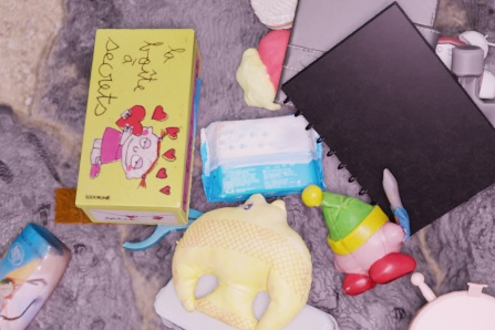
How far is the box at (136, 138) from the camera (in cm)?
117.0
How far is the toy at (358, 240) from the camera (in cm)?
114.0
